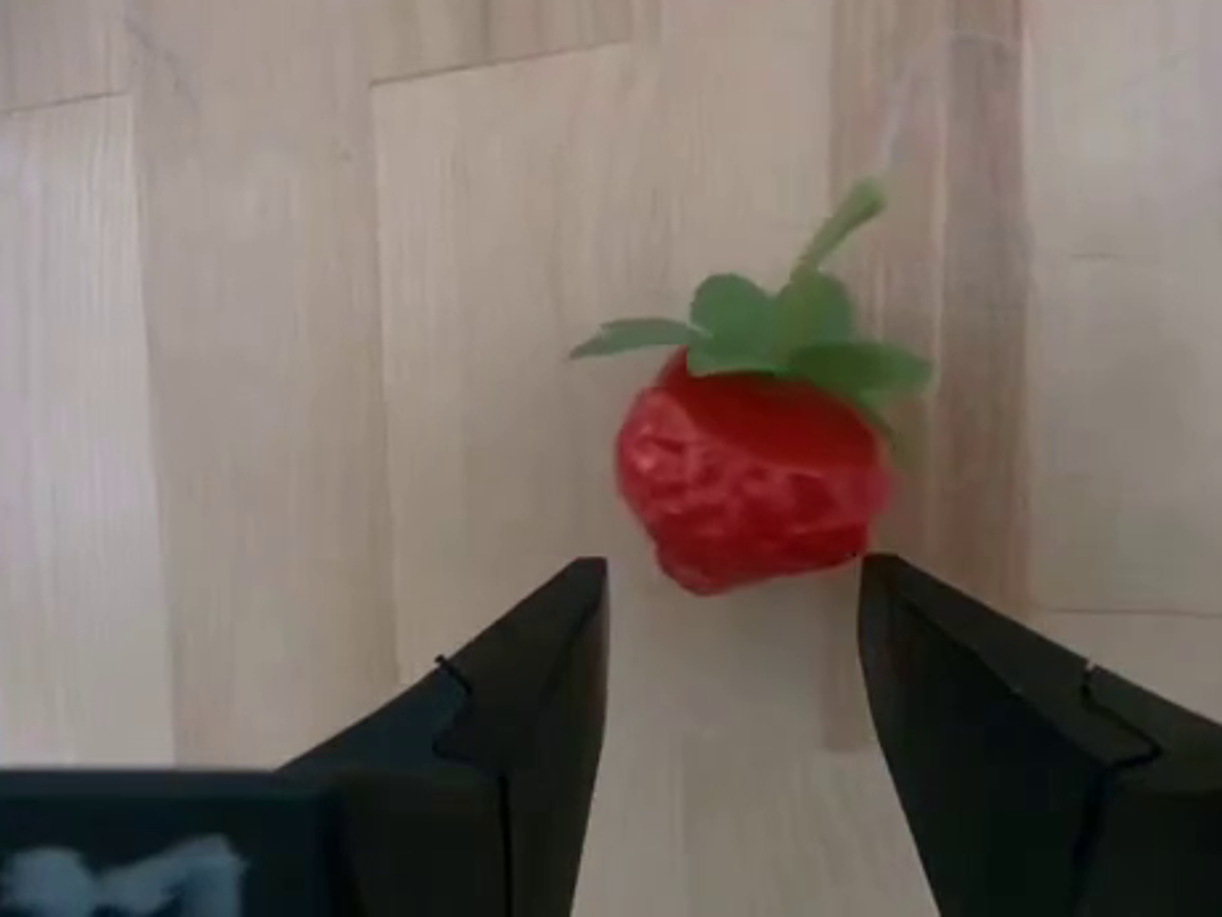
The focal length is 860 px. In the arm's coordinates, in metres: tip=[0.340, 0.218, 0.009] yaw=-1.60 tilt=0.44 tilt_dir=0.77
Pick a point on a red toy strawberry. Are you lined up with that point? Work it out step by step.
Red toy strawberry: pixel (746, 443)
Spot straight below the gripper: (729, 589)
Offset right in the picture: about 0.004 m
Offset up in the picture: about 0.019 m
Picture right, in the arm's axes = (cos(yaw), sin(yaw)) = (cos(-1.60), sin(-1.60)) = (-0.029, -1.000)
Picture up, in the arm's axes = (-sin(yaw), cos(yaw)) = (1.000, -0.029)
Move = offset right * picture right + offset up * picture up = 0.004 * (-0.029, -1.000) + 0.019 * (1.000, -0.029) = (0.019, -0.005) m
Goal = tip + move = (0.340, 0.218) + (0.019, -0.005) = (0.359, 0.213) m
Distance to move = sqrt(0.019^2 + (-0.005)^2) = 0.01965 m
Lined up (within 0.02 m)? 0.01965 < 0.02, so yes
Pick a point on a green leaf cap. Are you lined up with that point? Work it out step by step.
Green leaf cap: pixel (783, 335)
Spot straight below the gripper: (729, 589)
Offset right in the picture: about 0.005 m
Offset up in the picture: about 0.033 m
Picture right, in the arm's axes = (cos(yaw), sin(yaw)) = (cos(-1.60), sin(-1.60)) = (-0.029, -1.000)
Picture up, in the arm's axes = (-sin(yaw), cos(yaw)) = (1.000, -0.029)
Move = offset right * picture right + offset up * picture up = 0.005 * (-0.029, -1.000) + 0.033 * (1.000, -0.029) = (0.033, -0.006) m
Goal = tip + move = (0.340, 0.218) + (0.033, -0.006) = (0.373, 0.212) m
Distance to move = sqrt(0.033^2 + (-0.006)^2) = 0.034 m
Lined up (within 0.02 m)? 0.034 >= 0.02, so no
